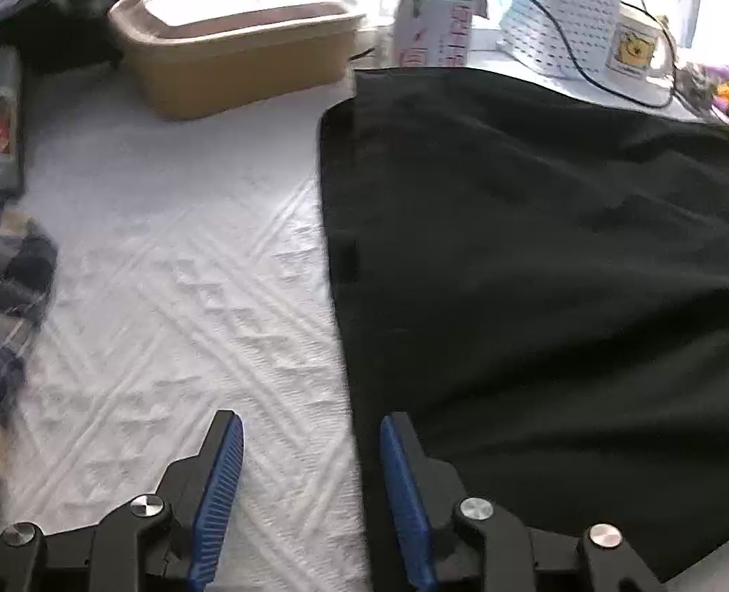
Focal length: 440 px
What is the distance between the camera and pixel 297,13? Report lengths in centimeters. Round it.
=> 21 centimeters, roughly.
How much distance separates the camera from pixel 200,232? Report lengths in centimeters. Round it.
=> Roughly 16 centimeters from the viewpoint.
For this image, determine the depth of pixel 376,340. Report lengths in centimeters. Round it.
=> It's roughly 13 centimeters from the lens.
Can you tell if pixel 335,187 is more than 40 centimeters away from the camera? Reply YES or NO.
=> NO
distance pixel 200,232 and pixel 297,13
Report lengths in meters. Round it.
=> Just about 0.15 meters.
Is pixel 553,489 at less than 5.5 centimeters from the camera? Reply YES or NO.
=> NO
